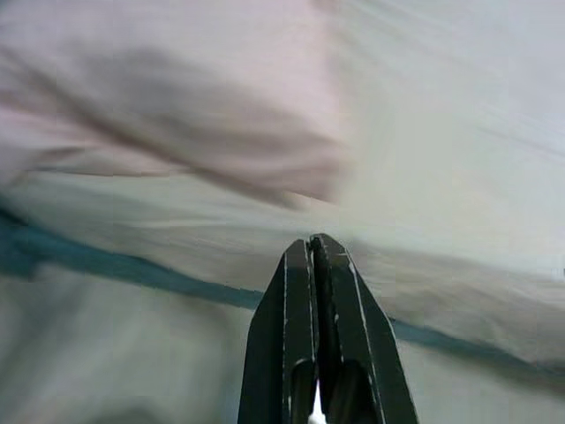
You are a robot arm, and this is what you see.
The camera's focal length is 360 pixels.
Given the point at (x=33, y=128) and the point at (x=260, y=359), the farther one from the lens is the point at (x=33, y=128).
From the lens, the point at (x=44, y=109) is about 318 millimetres away.
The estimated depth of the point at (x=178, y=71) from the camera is 294 millimetres.
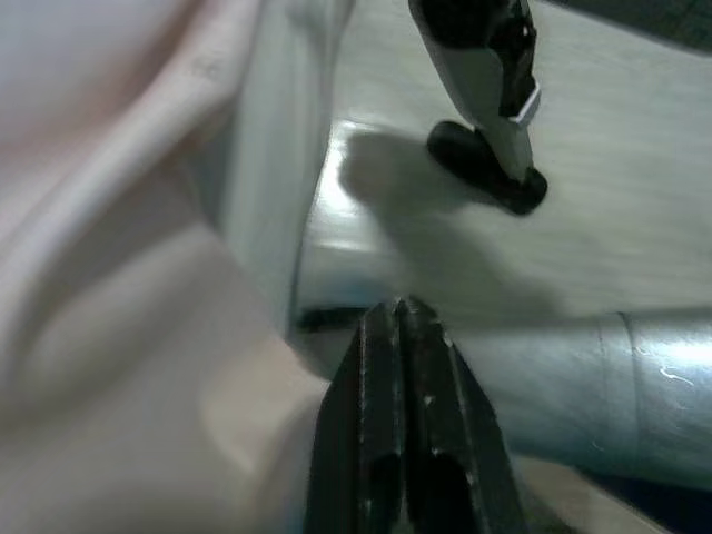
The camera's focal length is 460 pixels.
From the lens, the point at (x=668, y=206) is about 821 millimetres away.
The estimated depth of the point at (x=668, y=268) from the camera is 809 millimetres.
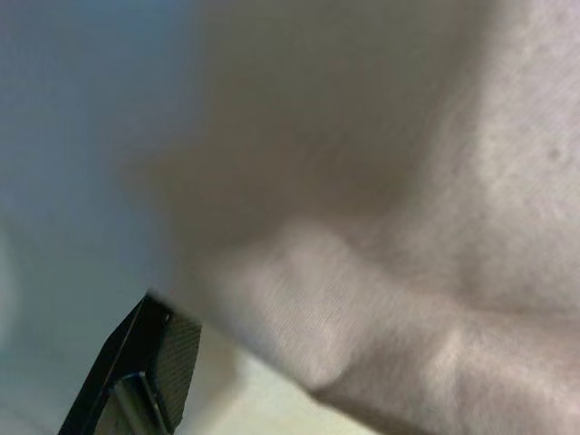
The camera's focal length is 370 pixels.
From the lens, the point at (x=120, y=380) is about 67 millimetres away.
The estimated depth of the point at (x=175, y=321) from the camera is 83 millimetres.
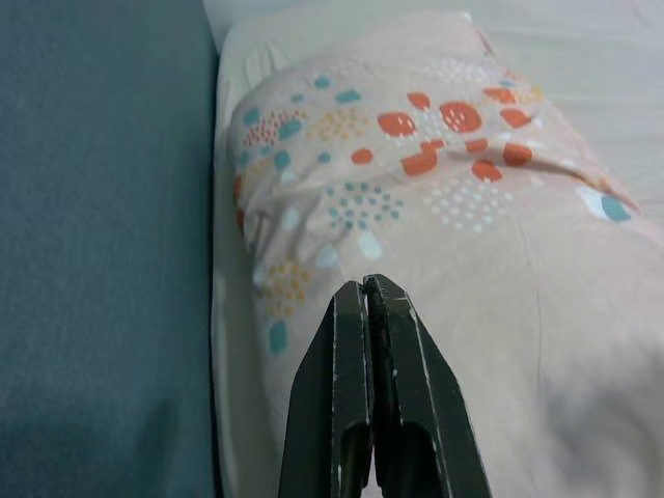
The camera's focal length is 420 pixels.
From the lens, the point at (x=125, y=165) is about 281 millimetres away.
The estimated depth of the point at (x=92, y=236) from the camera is 228 millimetres.
